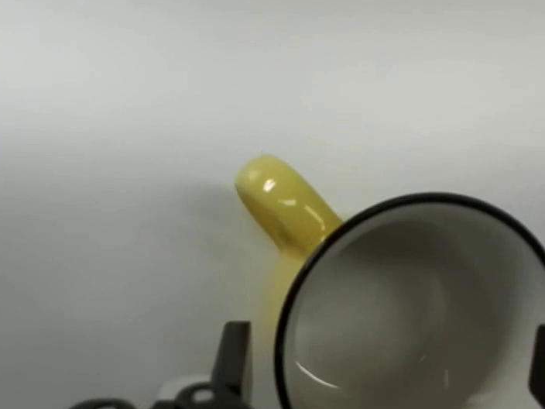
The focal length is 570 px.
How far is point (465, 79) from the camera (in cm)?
25.7
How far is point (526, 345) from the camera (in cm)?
21.9
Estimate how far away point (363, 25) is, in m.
0.247
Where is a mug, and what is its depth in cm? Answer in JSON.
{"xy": [416, 296], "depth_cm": 25.5}
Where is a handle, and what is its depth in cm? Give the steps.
Position in the image: (289, 208)
Edge pixels: (260, 224), (307, 182)
Apparent span = sqrt((307 - 260)^2 + (224 - 182)^2) = 63 px
Actual span ≈ 2.6 cm
Distance = focal length * actual span / apparent span = 570 * 2.6 / 63 = 23.5 cm
